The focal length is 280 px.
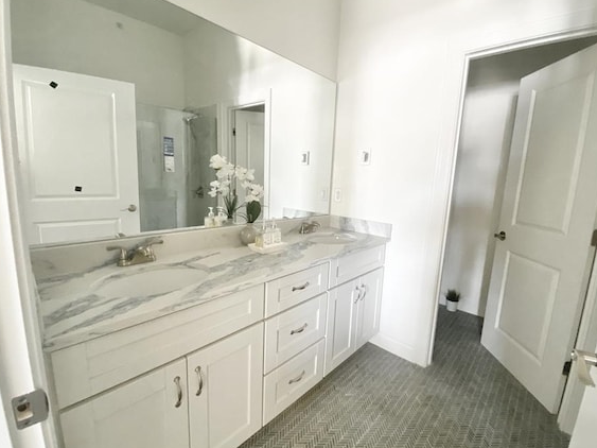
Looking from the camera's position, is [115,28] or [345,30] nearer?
[115,28]

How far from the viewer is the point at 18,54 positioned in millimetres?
1012

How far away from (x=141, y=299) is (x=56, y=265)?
0.50 m

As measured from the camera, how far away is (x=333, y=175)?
228 cm

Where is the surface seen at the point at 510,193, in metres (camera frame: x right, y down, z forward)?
(1.50, -0.21, 1.92)

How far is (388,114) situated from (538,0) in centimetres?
88

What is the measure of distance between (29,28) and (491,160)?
314 centimetres

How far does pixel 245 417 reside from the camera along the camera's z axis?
122 centimetres

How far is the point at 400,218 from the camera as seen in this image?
6.38 ft

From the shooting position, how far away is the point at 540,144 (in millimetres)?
1690

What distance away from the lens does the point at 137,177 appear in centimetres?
135

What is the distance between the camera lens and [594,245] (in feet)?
4.39

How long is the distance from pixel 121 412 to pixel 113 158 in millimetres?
993

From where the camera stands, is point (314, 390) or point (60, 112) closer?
point (60, 112)

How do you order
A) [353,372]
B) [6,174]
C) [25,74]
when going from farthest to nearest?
[353,372], [25,74], [6,174]

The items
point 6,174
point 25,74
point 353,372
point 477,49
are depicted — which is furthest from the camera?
point 353,372

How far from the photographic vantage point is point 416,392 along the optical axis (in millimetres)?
1701

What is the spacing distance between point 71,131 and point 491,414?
251 cm

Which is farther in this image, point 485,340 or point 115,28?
point 485,340

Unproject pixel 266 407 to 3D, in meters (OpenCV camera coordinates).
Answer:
(-0.15, 0.86, 1.31)

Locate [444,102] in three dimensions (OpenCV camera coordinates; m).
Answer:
(0.90, -0.74, 1.68)

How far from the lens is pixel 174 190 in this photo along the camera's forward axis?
1481 mm

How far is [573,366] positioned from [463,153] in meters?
1.93
